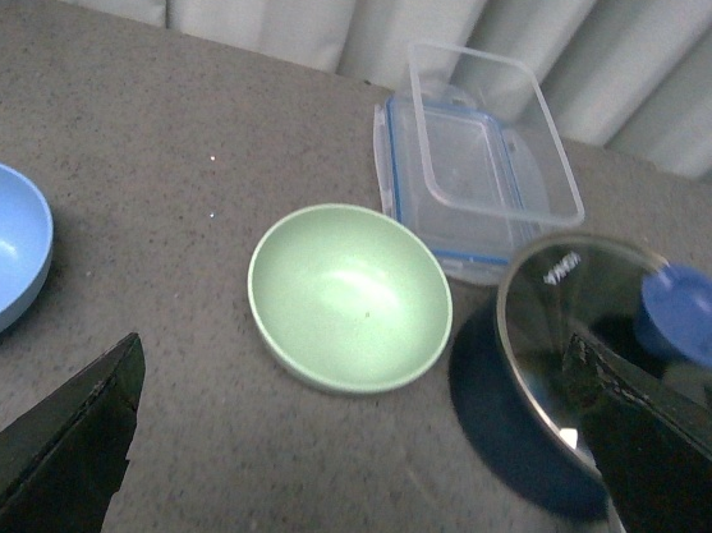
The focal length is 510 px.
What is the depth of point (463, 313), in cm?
39.3
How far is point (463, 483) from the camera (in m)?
0.32
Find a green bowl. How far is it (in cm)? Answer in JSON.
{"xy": [349, 295], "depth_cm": 37.3}
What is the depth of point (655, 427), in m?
0.08
